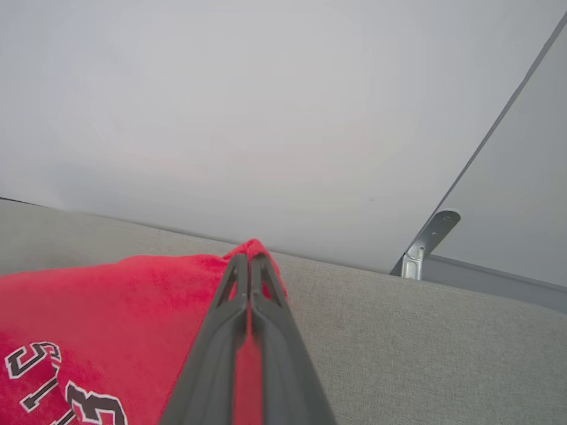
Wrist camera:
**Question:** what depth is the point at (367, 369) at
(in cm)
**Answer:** 30.8 cm

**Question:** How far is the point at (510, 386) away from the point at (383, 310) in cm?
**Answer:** 14.1 cm

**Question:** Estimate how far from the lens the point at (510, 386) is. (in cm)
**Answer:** 31.9 cm

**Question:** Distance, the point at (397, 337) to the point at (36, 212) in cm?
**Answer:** 52.1 cm

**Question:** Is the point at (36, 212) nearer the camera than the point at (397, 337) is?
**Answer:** no

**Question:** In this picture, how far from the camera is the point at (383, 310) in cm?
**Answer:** 35.2 cm

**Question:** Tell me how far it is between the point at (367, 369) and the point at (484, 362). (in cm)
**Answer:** 13.0 cm

